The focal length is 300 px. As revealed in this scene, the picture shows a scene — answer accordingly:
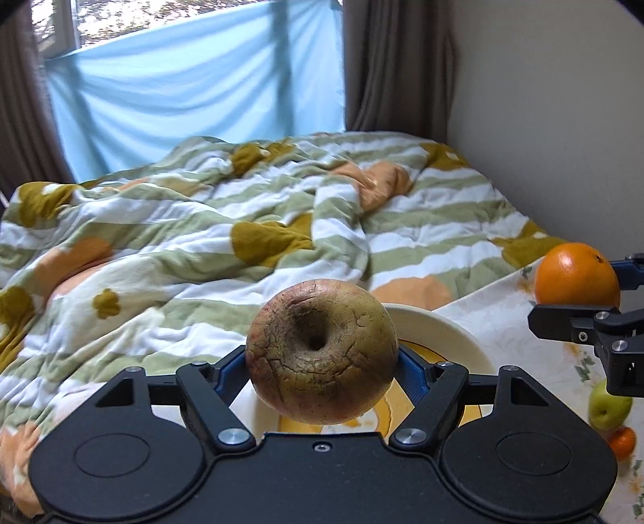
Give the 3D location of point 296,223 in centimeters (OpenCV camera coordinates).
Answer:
(-6.1, -13.3, 67.6)

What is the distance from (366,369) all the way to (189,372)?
0.07 metres

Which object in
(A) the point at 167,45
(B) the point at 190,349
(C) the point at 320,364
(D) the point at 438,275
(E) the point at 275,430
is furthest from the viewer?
(A) the point at 167,45

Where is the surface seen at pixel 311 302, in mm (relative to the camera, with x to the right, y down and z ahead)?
(-5, 8, 123)

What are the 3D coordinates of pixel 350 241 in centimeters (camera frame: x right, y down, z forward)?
(5.3, -7.7, 56.3)

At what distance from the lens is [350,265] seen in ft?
1.69

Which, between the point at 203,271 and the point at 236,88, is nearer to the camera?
the point at 203,271

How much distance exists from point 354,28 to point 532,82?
67.5 centimetres

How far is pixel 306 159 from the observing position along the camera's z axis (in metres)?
0.86

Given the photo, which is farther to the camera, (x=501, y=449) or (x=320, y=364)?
(x=320, y=364)

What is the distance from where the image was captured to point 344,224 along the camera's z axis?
60.2cm

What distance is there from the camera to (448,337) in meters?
0.23

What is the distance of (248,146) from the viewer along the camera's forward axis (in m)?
0.94

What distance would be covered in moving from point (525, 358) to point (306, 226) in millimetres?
507

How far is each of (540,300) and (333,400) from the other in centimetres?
12.0

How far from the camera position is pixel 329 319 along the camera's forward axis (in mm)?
121

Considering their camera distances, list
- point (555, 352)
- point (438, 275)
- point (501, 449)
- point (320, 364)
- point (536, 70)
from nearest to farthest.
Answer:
point (501, 449)
point (320, 364)
point (555, 352)
point (438, 275)
point (536, 70)

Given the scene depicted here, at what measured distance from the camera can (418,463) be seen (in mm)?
52

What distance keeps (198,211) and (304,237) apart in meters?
0.28

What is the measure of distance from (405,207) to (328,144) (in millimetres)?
422

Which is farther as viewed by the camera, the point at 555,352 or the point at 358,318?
the point at 555,352

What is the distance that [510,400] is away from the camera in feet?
0.23

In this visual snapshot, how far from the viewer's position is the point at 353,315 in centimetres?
12.0
